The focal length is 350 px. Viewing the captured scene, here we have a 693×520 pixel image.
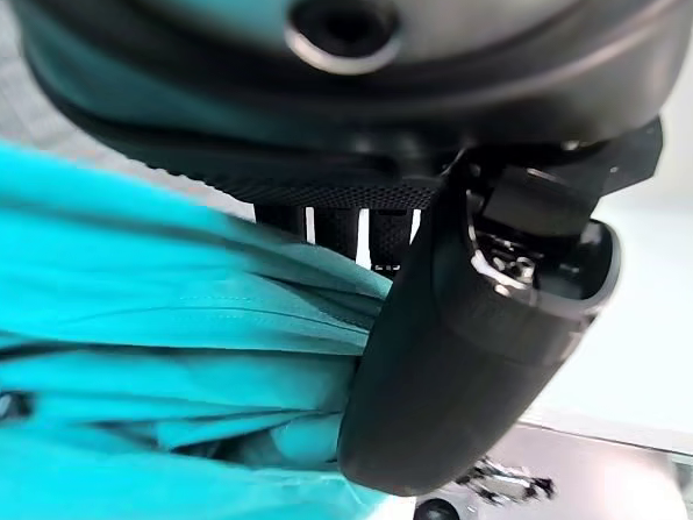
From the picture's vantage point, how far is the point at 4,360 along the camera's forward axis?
4.39 inches

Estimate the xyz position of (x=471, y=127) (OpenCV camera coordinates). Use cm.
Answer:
(2.0, -2.1, 5.5)

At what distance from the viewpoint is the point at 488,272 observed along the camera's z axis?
0.060 meters

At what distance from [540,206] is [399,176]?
0.087 ft

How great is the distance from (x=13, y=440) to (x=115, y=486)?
0.106ft

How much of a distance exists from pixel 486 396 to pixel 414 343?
0.061 ft

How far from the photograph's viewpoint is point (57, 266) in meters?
0.103

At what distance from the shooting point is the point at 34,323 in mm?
106

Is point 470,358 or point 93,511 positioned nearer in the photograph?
point 470,358

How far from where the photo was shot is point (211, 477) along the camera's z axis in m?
0.116

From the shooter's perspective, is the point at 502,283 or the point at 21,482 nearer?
the point at 502,283

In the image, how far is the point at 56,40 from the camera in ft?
0.162

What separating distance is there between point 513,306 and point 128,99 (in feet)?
0.233

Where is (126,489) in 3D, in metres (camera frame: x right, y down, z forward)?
(-0.070, 0.074, 0.115)

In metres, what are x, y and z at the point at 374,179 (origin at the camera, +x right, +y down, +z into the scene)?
(0.006, -0.016, 0.070)

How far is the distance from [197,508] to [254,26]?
14.2 cm

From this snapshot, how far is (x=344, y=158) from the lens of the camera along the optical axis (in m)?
0.064

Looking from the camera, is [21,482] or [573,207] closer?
[573,207]

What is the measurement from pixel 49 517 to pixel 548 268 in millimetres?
168

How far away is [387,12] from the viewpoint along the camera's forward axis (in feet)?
0.138

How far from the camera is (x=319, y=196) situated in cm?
8.6
